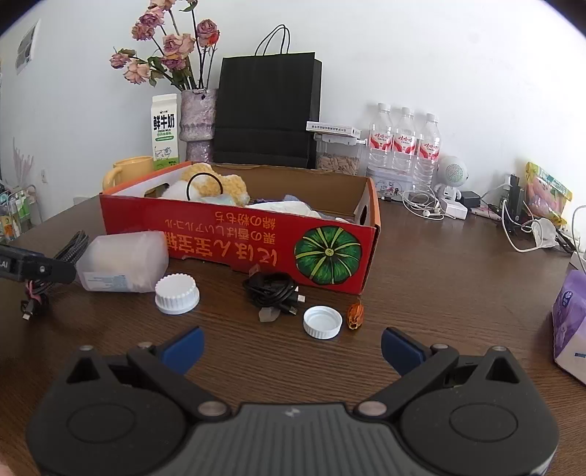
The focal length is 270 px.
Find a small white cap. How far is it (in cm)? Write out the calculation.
Pixel: (322, 322)
Edge pixels: (303, 318), (341, 327)
Apparent size = √((341 - 303)² + (327 - 318)²) = 39 px
Real size ≈ 3.0 cm
Distance from the camera = focal length · real size / apparent size = 270 · 3.0 / 39 = 20.8 cm
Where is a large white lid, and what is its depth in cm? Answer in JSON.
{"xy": [177, 293], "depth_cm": 21.2}
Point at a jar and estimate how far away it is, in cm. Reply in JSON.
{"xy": [124, 262], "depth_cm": 21.0}
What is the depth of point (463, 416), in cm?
4.6
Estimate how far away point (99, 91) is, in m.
0.739
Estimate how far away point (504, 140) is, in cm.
52.4
